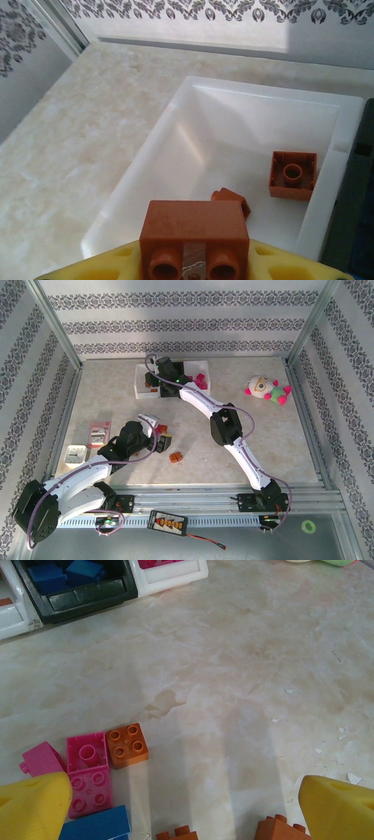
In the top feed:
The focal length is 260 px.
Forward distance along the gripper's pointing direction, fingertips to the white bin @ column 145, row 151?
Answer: Around 9.1 cm.
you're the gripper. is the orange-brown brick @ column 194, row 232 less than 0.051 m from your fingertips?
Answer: Yes.
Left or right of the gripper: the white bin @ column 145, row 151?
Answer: Left.
